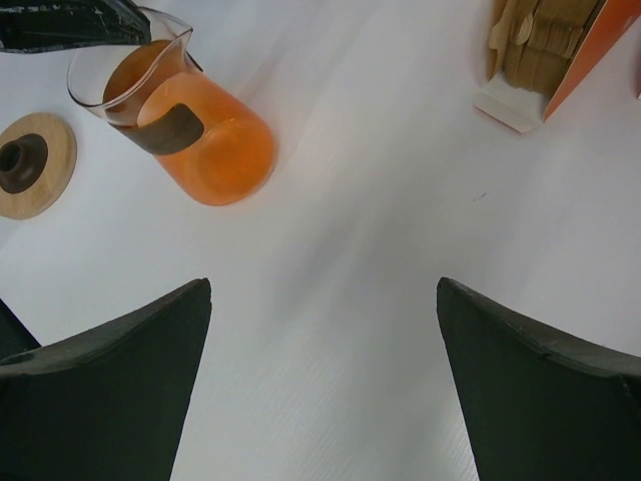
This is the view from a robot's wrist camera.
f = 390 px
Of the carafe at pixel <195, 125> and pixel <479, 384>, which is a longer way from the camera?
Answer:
The carafe at pixel <195, 125>.
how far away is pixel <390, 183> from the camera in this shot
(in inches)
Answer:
Approx. 11.9 inches.
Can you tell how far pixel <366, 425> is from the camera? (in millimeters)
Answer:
Approx. 266 millimeters.
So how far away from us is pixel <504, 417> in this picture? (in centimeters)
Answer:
Approx. 9.3 centimeters.
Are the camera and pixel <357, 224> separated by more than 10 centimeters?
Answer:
Yes.
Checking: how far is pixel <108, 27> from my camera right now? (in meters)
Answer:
Approx. 0.235 meters.
